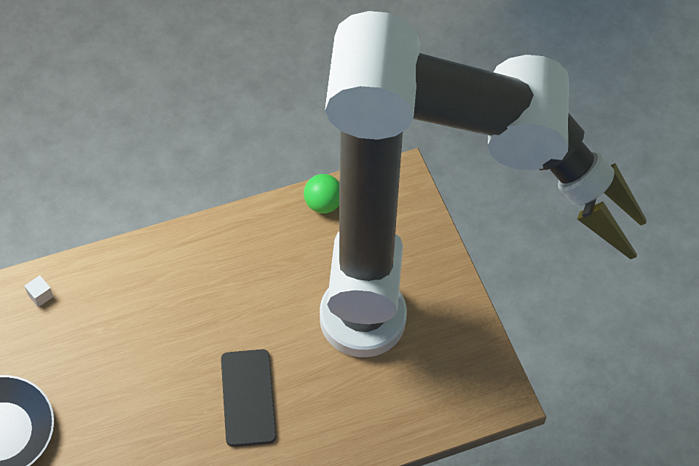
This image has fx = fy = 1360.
Could you work out the distance between the phone near (247, 397) and the ball near (322, 193)?
=> roughly 0.37 meters
Need depth of the surface at (330, 195) from the camera.
=> roughly 2.27 meters
If I'm looking through this camera, how far away is the surface at (234, 258)?
=> roughly 2.26 meters
